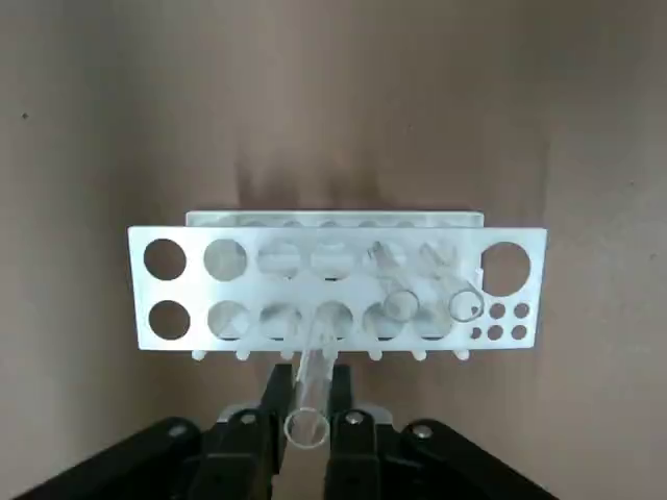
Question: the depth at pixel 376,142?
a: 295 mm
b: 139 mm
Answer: a

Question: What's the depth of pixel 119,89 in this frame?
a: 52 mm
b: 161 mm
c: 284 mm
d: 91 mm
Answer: c

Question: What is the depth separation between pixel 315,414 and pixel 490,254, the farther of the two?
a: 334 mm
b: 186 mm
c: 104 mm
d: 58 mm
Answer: b

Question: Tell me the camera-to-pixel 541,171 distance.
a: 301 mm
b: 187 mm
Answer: a

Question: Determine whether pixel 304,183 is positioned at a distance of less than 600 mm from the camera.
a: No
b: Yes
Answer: b

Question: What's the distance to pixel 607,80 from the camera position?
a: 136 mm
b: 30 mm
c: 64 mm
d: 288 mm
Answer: d

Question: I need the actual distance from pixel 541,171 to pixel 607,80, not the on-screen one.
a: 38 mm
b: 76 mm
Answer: b

